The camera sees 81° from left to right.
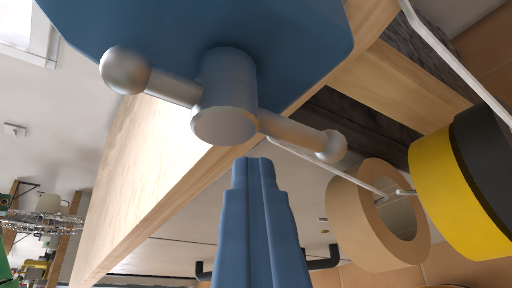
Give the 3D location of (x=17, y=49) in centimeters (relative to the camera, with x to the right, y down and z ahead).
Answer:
(-75.4, -29.9, 95.2)

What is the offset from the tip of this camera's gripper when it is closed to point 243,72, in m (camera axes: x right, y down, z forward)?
(-0.003, -0.044, -0.044)

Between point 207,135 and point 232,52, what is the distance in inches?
1.43

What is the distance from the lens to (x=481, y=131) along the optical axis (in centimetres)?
20.1

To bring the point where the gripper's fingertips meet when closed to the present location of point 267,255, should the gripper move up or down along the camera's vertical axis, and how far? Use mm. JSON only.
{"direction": "down", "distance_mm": 19}

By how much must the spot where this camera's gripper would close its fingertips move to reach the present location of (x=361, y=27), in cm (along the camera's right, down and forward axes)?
(6.8, -8.8, 2.1)

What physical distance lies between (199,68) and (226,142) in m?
0.033

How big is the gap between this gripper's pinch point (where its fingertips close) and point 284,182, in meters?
0.276

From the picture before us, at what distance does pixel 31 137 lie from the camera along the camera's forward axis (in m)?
1.418

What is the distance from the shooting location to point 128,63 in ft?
0.329

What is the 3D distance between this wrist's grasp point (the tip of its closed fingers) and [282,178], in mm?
263

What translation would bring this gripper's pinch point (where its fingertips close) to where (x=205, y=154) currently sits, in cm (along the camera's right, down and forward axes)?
(-4.8, -0.5, 13.3)

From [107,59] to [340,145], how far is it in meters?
0.109

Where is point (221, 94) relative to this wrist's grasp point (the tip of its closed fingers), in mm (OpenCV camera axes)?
(-11, -34, -54)

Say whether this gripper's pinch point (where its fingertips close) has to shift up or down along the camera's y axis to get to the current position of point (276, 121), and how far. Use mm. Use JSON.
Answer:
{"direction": "up", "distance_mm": 25}

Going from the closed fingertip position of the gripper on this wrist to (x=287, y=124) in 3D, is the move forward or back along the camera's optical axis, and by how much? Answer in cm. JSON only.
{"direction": "back", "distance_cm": 2.9}

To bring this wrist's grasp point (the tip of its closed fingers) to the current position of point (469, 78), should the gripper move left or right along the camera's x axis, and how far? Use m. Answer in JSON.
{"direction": "right", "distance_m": 0.122}

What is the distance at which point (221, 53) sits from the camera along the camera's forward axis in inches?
4.94

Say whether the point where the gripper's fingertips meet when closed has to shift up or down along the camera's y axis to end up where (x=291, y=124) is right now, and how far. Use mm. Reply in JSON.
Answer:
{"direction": "up", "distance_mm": 24}

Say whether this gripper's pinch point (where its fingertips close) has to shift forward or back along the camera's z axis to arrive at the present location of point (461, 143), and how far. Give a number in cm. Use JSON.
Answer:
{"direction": "forward", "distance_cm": 4.1}
